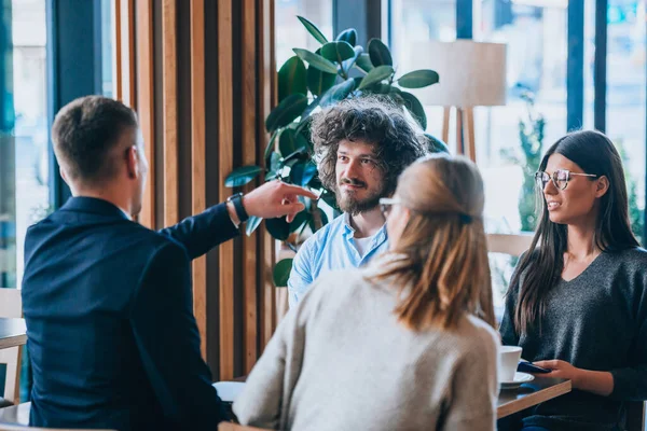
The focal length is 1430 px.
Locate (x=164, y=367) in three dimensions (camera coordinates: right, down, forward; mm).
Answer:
(-298, 286, 2679)

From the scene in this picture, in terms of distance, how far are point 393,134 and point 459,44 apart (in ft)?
7.19

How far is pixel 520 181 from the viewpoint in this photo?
7.87 meters

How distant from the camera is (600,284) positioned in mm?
4042

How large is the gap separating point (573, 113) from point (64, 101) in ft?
8.85

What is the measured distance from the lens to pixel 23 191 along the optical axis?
22.4ft

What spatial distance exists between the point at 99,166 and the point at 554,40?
521cm

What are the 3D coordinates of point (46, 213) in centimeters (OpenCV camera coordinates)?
(-135, -1, 697)

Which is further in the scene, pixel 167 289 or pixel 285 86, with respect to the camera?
pixel 285 86

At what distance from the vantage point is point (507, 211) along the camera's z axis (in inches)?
313

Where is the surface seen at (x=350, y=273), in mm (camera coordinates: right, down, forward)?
(51, 107, 2645)

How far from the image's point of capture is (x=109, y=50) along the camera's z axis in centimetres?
699

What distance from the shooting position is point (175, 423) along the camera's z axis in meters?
2.78

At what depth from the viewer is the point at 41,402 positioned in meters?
2.90

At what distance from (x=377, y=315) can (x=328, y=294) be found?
0.12m

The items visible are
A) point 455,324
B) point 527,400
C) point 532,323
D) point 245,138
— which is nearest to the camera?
point 455,324

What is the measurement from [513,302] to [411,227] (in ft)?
5.94

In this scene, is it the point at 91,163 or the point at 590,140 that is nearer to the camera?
the point at 91,163

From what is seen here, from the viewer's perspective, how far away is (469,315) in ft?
8.43

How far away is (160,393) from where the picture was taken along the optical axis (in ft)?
8.96

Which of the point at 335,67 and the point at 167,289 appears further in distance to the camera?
the point at 335,67

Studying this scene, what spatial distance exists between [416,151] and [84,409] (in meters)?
2.31

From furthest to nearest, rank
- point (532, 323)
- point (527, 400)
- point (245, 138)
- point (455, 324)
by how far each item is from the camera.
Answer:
point (245, 138)
point (532, 323)
point (527, 400)
point (455, 324)
